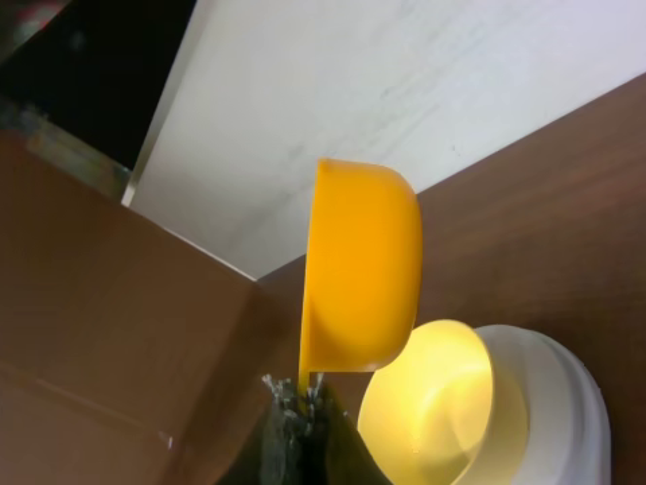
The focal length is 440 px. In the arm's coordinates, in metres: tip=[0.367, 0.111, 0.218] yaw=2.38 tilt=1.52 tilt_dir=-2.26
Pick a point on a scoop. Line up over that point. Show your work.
Scoop: pixel (358, 267)
Where the gripper would land: below the picture
Offset right in the picture ≈ 0.023 m
Offset up in the picture ≈ 0.023 m
Picture right, in the arm's axes = (cos(yaw), sin(yaw)) = (cos(2.38), sin(2.38)) = (-0.724, 0.690)
Picture up, in the arm's axes = (-sin(yaw), cos(yaw)) = (-0.690, -0.724)
Move = offset right · picture right + offset up · picture up = 0.023 · (-0.724, 0.690) + 0.023 · (-0.690, -0.724) = (-0.033, -0.001) m
New position = tip + move = (0.367, 0.111) + (-0.033, -0.001) = (0.334, 0.110) m
Length of the move = √((-0.033)² + (-0.001)²) = 0.033 m
Lined up already (within 0.02 m)? 0.033 ≥ 0.02, so no
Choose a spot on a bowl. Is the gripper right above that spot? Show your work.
Bowl: pixel (429, 406)
Where the gripper would land: below the picture
Offset right in the picture ≈ -0.097 m
Offset up in the picture ≈ 0.158 m
Picture right, in the arm's axes = (cos(yaw), sin(yaw)) = (cos(2.38), sin(2.38)) = (-0.724, 0.690)
Picture up, in the arm's axes = (-sin(yaw), cos(yaw)) = (-0.690, -0.724)
Move = offset right · picture right + offset up · picture up = -0.097 · (-0.724, 0.690) + 0.158 · (-0.690, -0.724) = (-0.039, -0.181) m
New position = tip + move = (0.367, 0.111) + (-0.039, -0.181) = (0.328, -0.070) m
Length of the move = √((-0.039)² + (-0.181)²) = 0.185 m
Lined up (within 0.02 m)? 0.185 ≥ 0.02, so no
